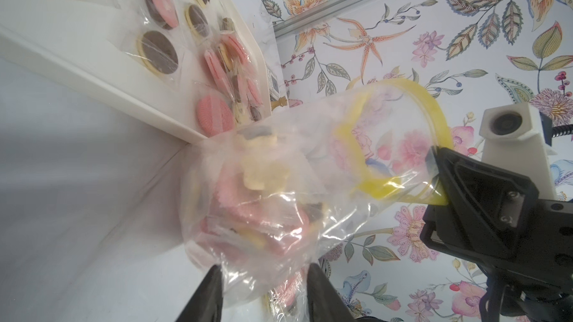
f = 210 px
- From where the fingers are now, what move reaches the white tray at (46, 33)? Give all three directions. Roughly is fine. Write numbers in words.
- Four inches to the left, four inches up, two inches forward
